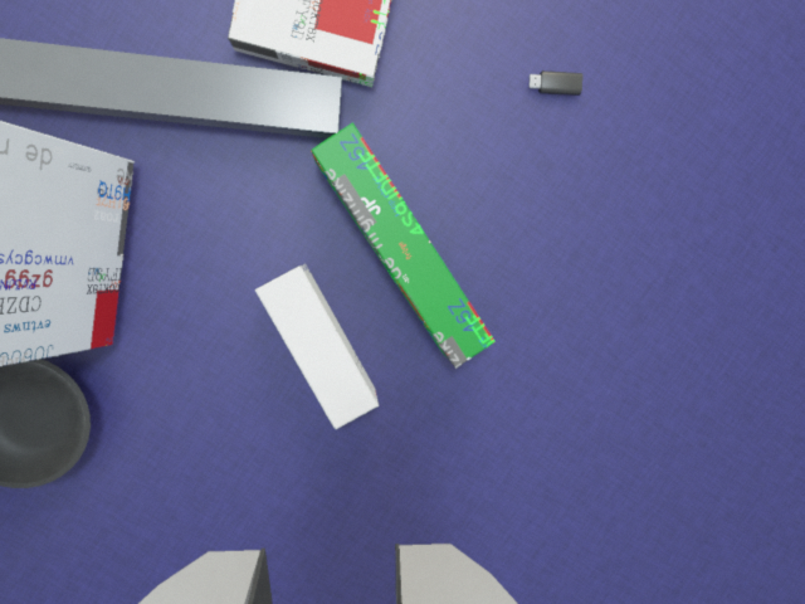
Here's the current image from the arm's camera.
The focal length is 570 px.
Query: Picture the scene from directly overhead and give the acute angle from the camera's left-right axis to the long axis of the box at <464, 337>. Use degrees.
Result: 56
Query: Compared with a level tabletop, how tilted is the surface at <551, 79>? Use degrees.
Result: 2
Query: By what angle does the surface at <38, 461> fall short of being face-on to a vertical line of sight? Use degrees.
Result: 44
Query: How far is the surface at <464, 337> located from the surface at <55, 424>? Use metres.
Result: 0.253
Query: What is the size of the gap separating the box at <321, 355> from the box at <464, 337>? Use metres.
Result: 0.040
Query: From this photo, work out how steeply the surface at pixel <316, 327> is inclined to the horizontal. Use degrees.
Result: 0
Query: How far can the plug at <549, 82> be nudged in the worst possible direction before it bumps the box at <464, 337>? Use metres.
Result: 0.109
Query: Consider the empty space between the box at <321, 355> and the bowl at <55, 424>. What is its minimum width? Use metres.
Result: 0.119
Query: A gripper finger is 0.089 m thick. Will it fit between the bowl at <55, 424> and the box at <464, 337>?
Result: Yes
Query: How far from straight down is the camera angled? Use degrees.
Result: 8
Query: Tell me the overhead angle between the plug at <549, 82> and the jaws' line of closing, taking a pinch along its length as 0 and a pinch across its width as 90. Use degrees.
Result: 2
